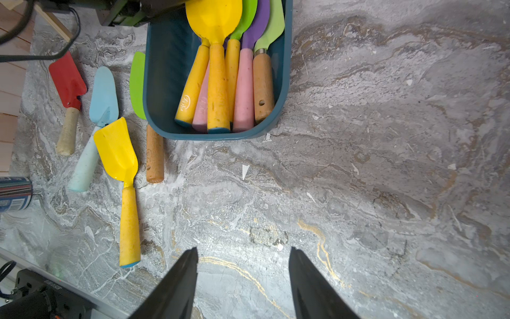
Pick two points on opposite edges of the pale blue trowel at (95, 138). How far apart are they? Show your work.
Physical span ≈ 18.5 cm
Endpoints: (83, 191), (112, 74)
Apparent span = √((112 - 83)² + (191 - 74)²) = 121 px
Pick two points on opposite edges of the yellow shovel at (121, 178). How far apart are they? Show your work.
Physical span ≈ 19.7 cm
Endpoints: (110, 124), (138, 261)
Apparent span = √((138 - 110)² + (261 - 124)²) = 140 px
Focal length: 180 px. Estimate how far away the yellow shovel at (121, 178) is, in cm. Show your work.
Distance from the camera = focal length · physical span / apparent span = 180 · 19.7 / 140 = 25.3 cm
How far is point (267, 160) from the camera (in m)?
0.224
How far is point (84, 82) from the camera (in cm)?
33.6
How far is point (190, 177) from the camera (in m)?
0.255
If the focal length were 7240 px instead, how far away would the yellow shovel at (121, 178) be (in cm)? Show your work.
Distance from the camera = focal length · physical span / apparent span = 7240 · 19.7 / 140 = 1018.8 cm
